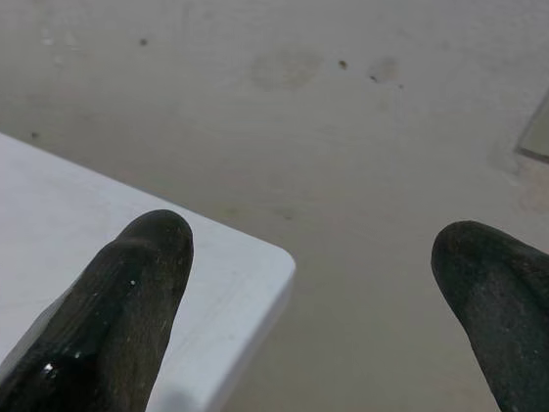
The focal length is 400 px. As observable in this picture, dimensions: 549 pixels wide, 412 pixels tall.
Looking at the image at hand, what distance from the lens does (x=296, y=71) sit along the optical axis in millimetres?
424

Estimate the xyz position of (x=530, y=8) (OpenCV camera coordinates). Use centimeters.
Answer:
(21.8, -16.9, 32.7)

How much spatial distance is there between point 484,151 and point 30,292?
408 millimetres

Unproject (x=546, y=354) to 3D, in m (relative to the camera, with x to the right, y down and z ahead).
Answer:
(0.044, 0.024, 0.063)

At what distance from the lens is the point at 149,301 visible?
73 mm

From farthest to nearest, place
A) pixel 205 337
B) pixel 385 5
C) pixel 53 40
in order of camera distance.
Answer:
pixel 53 40 > pixel 385 5 > pixel 205 337

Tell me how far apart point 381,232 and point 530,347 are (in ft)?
1.33

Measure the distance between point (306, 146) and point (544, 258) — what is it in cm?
38.9

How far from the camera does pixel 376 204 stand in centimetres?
45.2

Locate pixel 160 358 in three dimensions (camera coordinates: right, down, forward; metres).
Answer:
(-0.024, 0.033, 0.086)

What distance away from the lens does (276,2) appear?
0.40m

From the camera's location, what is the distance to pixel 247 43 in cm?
43.1

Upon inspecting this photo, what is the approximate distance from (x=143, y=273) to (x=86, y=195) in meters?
0.35

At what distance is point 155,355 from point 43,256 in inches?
10.69

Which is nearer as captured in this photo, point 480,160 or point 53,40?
point 480,160

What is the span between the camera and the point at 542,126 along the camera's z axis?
0.36m

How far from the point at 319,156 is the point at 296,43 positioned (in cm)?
12.3

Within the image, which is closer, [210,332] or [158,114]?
[210,332]

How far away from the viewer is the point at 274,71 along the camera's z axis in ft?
1.42

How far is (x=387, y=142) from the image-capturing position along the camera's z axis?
419 millimetres

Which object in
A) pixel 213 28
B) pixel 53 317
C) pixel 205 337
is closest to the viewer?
pixel 53 317

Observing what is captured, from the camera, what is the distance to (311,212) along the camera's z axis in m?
0.48

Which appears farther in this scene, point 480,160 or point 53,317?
point 480,160
